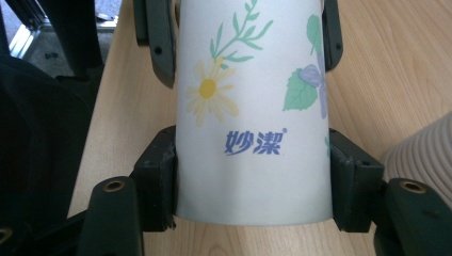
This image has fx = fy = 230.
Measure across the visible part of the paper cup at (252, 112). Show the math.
Real size ≈ 5.0 cm
Endpoints: (177, 112), (326, 112)
Apparent size = 326 - 177 = 149 px
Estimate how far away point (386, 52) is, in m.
0.263
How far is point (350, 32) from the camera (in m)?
0.278
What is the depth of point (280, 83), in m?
0.068
